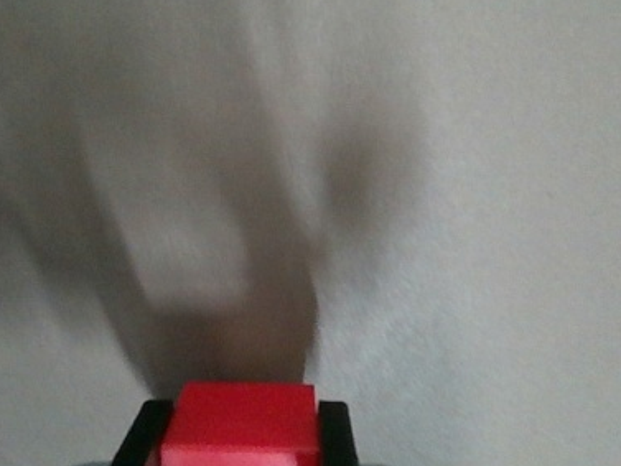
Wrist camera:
(1) Depth of pixel 241,181 from the viewer (millimeters)? Number only.
Solution: 156
(2) Depth of pixel 254,130 from the viewer (millimeters)? Number only.
Solution: 151
(3) Depth of pixel 203,463 from the viewer (millimeters)? Number only.
Solution: 136
(4) Depth of pixel 182,58 from the viewer (millimeters)? Number only.
Solution: 144
(5) Depth of pixel 476,180 from the viewer (millimeters)? Number only.
Solution: 159
(6) Depth of pixel 343,122 from the viewer (millimeters)? Number only.
Solution: 152
(7) how far away is pixel 256,89 from the camera in this shot
[millimeters] Number only.
Solution: 147
